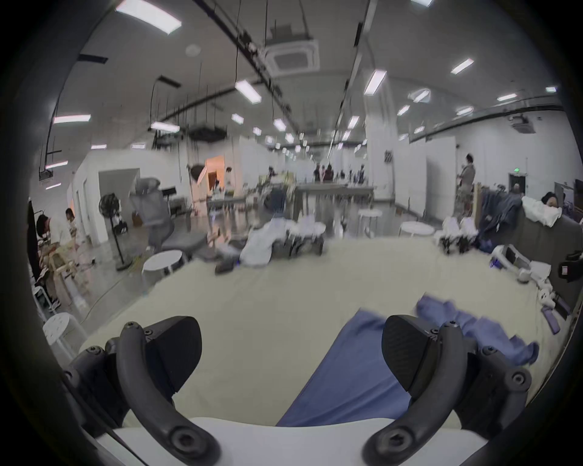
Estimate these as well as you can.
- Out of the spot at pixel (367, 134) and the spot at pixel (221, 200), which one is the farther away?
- the spot at pixel (367, 134)
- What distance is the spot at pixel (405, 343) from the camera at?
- 0.06 m
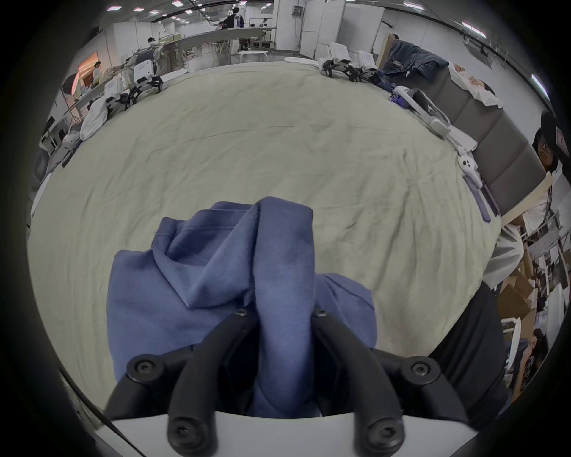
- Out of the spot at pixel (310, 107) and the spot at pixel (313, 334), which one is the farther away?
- the spot at pixel (310, 107)
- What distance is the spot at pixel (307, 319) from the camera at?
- 0.08 m
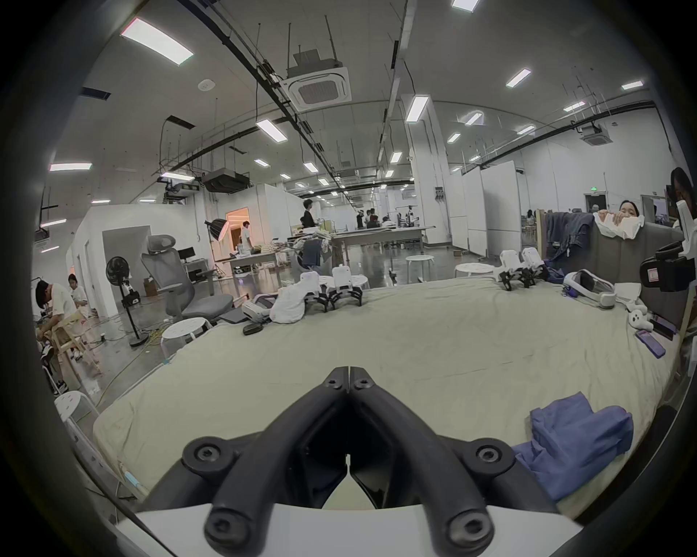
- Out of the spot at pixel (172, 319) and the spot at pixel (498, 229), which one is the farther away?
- the spot at pixel (498, 229)
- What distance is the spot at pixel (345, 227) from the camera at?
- 7.22 m
